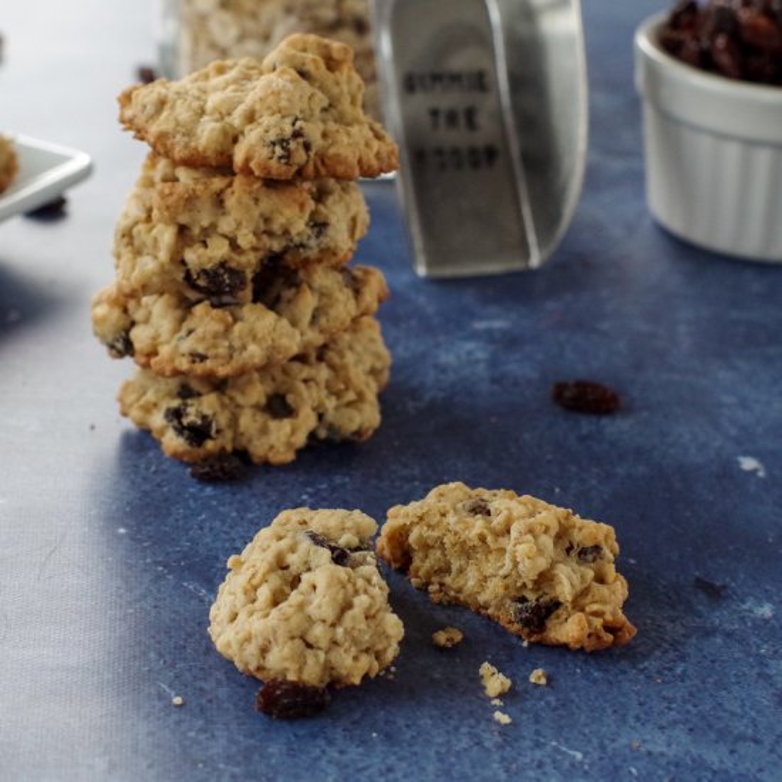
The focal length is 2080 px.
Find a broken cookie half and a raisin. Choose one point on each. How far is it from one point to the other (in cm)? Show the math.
Broken cookie half: pixel (513, 563), depth ≈ 40.0 cm
Raisin: pixel (292, 700), depth ≈ 37.6 cm
Offset in the image plane ≈ 4.7 cm
Depth offset = 40.0 - 37.6 = 2.4 cm
Total distance = sqrt(offset in the image plane^2 + depth offset^2) = sqrt(4.7^2 + 2.4^2) = 5.3 cm
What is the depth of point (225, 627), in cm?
38.9
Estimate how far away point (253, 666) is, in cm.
38.2
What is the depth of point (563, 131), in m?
0.539
